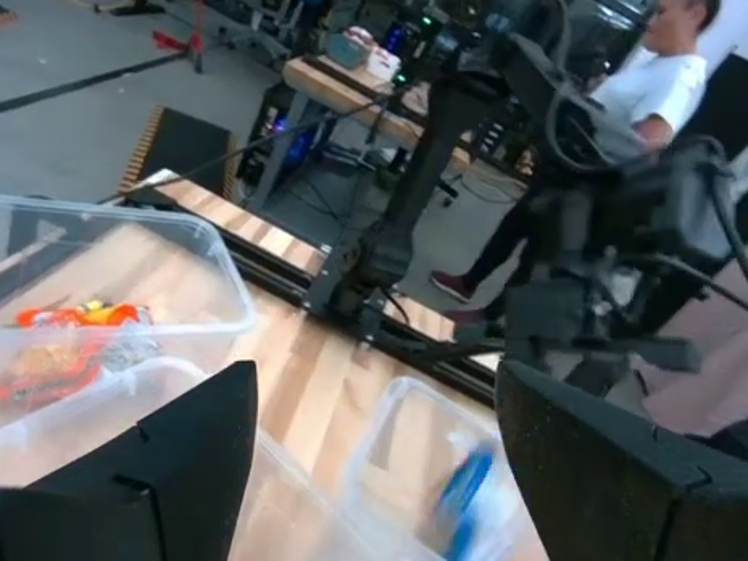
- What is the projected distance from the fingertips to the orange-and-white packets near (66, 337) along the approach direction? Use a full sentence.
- To be level with the orange-and-white packets near (66, 337), the gripper must still advance 0.280m.
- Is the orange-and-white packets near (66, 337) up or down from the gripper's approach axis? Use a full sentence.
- In the gripper frame, pointing straight at the orange-and-white packets near (66, 337) requires the gripper to move down.
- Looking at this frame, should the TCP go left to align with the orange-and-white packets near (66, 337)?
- yes
